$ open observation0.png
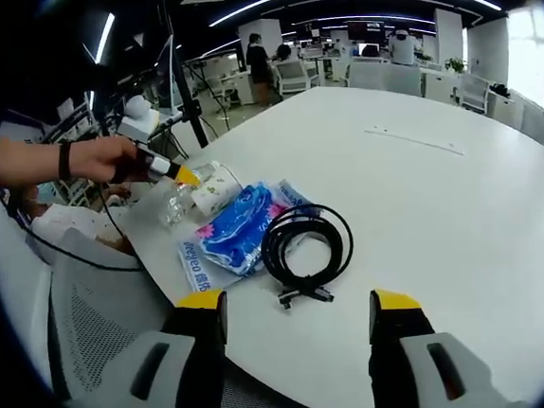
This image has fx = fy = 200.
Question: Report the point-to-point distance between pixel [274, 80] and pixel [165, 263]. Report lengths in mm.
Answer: 3669 millimeters

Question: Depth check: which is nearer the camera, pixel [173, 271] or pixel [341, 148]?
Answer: pixel [173, 271]

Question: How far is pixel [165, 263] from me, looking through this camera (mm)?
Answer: 292 millimeters

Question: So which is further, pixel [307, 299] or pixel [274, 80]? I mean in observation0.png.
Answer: pixel [274, 80]

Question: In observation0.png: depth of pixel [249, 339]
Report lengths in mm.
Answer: 184 millimeters

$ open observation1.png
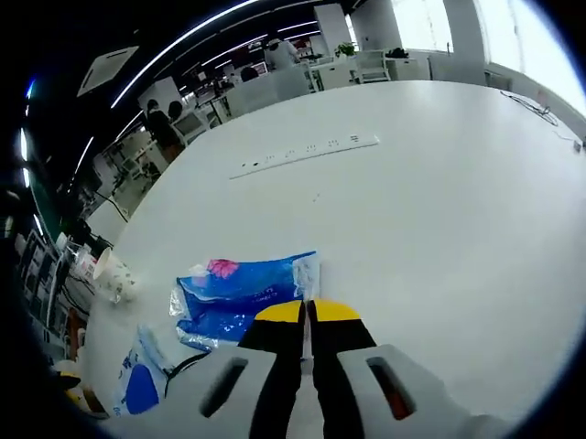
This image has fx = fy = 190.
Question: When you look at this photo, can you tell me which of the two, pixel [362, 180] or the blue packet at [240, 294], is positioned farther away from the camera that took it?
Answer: pixel [362, 180]

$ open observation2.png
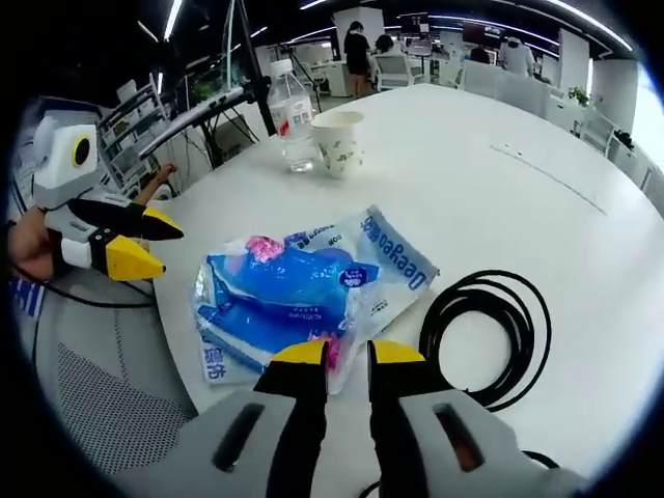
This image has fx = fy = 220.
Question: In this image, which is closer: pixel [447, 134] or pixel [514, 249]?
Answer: pixel [514, 249]

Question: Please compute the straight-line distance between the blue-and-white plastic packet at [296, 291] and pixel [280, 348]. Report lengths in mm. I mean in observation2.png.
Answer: 45 millimeters

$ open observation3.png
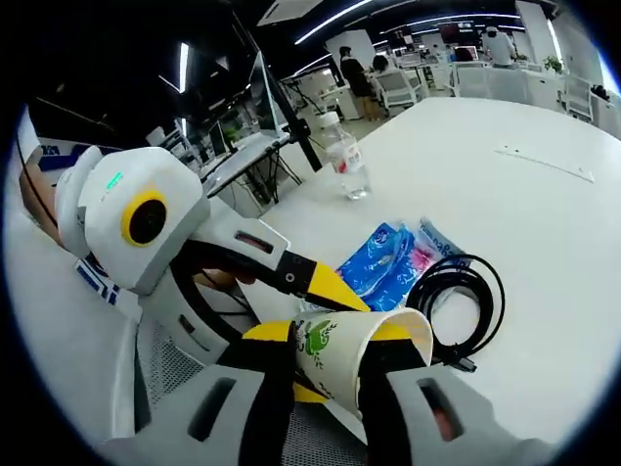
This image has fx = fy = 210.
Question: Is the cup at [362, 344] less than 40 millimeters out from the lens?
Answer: no

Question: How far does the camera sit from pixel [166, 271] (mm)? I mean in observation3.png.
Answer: 100 millimeters

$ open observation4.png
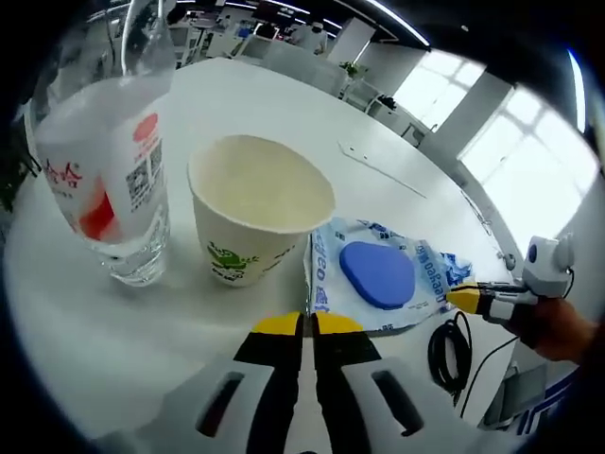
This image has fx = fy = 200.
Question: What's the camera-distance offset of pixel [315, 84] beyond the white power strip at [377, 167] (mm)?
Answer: 403 millimeters

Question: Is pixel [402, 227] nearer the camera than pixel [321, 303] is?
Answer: no

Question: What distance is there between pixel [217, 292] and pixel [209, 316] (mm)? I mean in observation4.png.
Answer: 18 millimeters

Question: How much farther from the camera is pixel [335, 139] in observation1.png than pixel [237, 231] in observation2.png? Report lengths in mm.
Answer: 142 millimeters

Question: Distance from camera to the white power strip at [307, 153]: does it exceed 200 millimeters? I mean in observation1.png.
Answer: yes

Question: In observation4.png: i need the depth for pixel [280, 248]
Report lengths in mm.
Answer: 88 millimeters

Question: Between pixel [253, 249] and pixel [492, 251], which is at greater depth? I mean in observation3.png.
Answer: pixel [492, 251]

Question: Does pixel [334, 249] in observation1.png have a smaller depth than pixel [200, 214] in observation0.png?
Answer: yes

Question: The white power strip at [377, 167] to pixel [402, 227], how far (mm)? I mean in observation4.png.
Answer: 166 millimeters

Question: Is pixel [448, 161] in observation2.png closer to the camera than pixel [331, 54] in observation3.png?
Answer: yes

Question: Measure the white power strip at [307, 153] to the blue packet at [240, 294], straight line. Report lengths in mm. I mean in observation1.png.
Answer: 316 millimeters

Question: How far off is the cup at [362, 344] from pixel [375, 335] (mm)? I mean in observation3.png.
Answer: 12 millimeters

